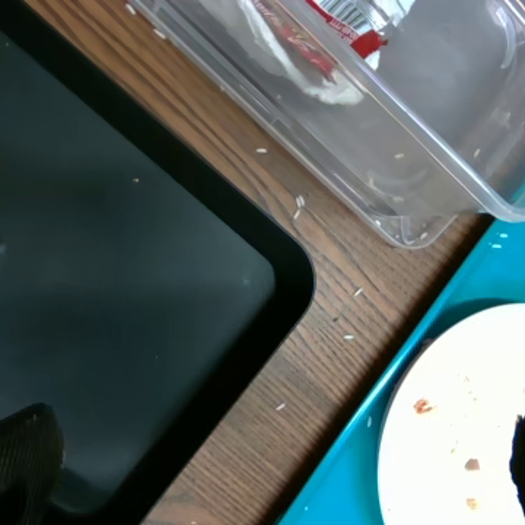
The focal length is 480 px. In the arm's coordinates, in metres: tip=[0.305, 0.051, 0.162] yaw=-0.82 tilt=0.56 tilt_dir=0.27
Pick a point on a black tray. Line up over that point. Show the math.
Black tray: at (59, 271)
Where the gripper would land: (200, 334)
Error right in the image ≈ -0.071 m
Error up in the image ≈ 0.032 m
Image right, in the arm's axes = (cos(yaw), sin(yaw)) = (cos(-0.82), sin(-0.82)) = (0.682, -0.731)
Image up, in the arm's axes = (-sin(yaw), cos(yaw)) = (0.731, 0.682)
Move = error right × image right + error up × image up = -0.071 × (0.682, -0.731) + 0.032 × (0.731, 0.682) = (-0.025, 0.074) m
Goal = tip + move = (0.305, 0.051) + (-0.025, 0.074) = (0.280, 0.125) m
Distance to move = √((-0.025)² + 0.074²) = 0.078 m
Lined up already (within 0.02 m)? 0.078 ≥ 0.02, so no
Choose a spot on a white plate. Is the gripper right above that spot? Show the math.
White plate: at (522, 362)
Where the gripper would land: (200, 334)
Error right in the image ≈ 0.201 m
Error up in the image ≈ -0.021 m
Image right, in the arm's axes = (cos(yaw), sin(yaw)) = (cos(-0.82), sin(-0.82)) = (0.682, -0.731)
Image up, in the arm's axes = (-sin(yaw), cos(yaw)) = (0.731, 0.682)
Move = error right × image right + error up × image up = 0.201 × (0.682, -0.731) + (-0.021) × (0.731, 0.682) = (0.122, -0.161) m
Goal = tip + move = (0.305, 0.051) + (0.122, -0.161) = (0.427, -0.110) m
Distance to move = √(0.122² + (-0.161)²) = 0.202 m
Lined up (within 0.02 m)? 0.202 ≥ 0.02, so no
